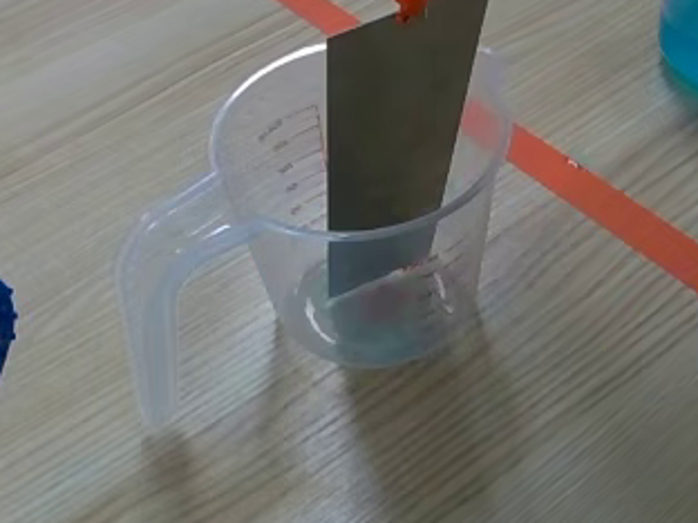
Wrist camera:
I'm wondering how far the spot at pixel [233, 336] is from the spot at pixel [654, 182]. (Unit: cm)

Straight line: 18.5 cm.

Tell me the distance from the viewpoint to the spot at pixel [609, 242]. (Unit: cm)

35.5 cm.

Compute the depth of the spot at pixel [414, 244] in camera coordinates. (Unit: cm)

26.5 cm or so.

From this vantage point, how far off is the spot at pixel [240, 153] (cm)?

The spot at pixel [240, 153] sits about 30.2 cm away.

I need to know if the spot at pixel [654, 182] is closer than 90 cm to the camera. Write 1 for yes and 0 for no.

1

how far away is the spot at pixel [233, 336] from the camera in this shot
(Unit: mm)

Maybe 342 mm.

